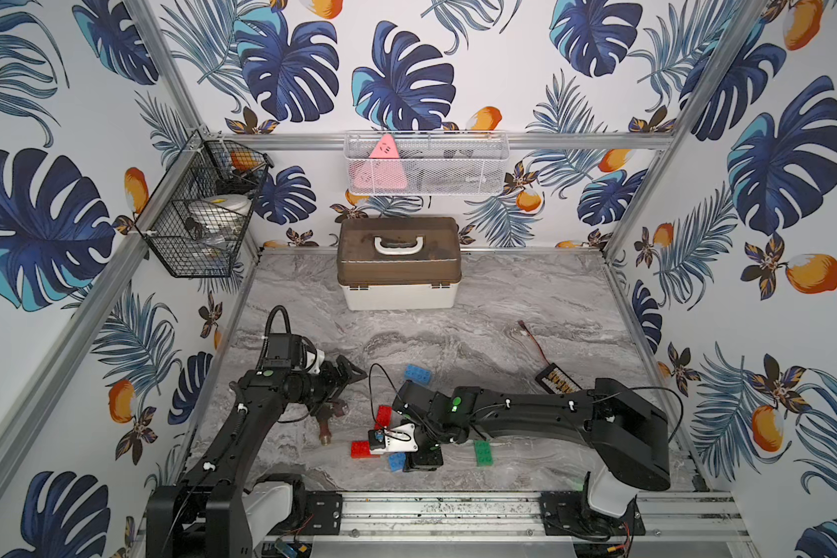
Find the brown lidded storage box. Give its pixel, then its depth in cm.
(419, 267), 95.8 cm
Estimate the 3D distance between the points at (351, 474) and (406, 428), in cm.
19.6
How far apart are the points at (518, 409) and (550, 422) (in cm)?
5.1
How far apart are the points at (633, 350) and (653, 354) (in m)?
0.091
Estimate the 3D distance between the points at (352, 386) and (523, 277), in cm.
62.4
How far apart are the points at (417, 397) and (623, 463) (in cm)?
31.5
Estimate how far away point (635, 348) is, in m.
1.026
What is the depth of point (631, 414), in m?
0.502
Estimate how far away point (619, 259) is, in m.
1.235
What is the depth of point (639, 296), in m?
1.124
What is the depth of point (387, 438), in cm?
69.0
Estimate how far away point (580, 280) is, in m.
1.172
